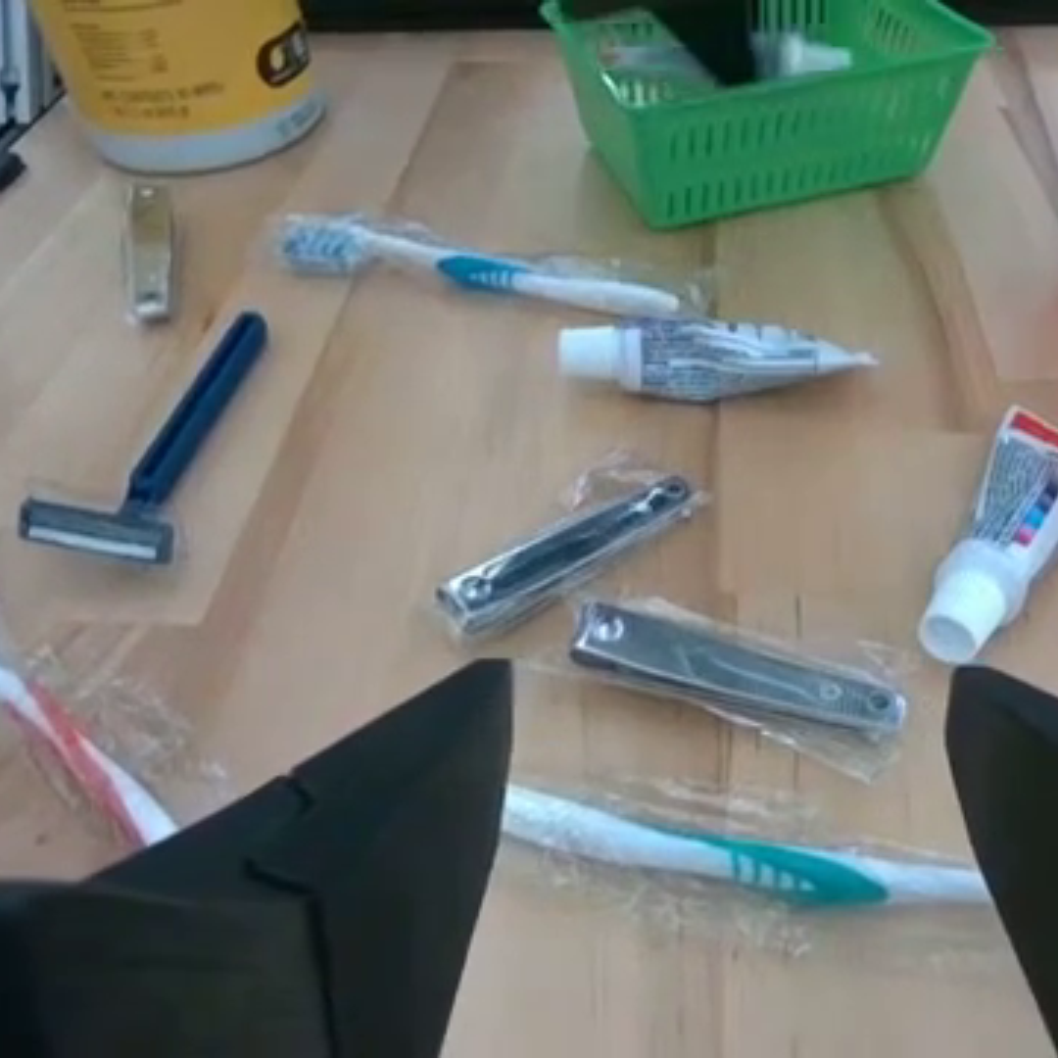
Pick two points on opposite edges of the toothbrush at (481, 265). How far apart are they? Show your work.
Real size ≈ 15.1 cm
Edge pixels: (284, 239), (669, 291)
Apparent size = √((669 − 284)² + (291 − 239)²) = 388 px
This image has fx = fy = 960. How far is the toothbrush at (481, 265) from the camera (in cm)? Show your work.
Distance from the camera = focal length × real size / apparent size = 960 × 15.1 / 388 = 37.4 cm
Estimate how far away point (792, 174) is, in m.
0.364
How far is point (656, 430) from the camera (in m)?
0.300
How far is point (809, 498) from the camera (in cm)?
27.9
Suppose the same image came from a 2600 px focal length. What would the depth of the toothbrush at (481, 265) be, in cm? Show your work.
Distance from the camera = focal length × real size / apparent size = 2600 × 15.1 / 388 = 101.2 cm
